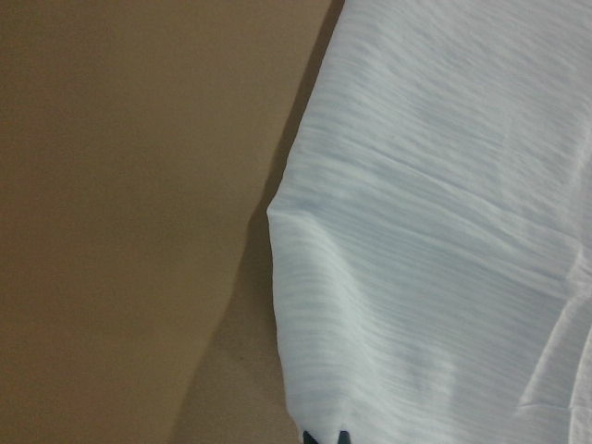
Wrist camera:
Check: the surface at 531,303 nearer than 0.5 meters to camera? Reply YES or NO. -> YES.
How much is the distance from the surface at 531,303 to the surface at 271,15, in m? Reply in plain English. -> The distance of the surface at 531,303 from the surface at 271,15 is about 0.197 meters.
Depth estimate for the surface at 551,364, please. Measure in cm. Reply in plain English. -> Measured from the camera, the surface at 551,364 is 23.0 centimeters away.
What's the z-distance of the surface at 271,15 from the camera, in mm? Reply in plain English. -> From the lens, the surface at 271,15 is about 201 millimeters away.
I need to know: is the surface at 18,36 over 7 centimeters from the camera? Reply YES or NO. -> YES.
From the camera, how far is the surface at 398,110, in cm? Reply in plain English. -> Relative to the camera, the surface at 398,110 sits at a depth of 21.4 centimeters.
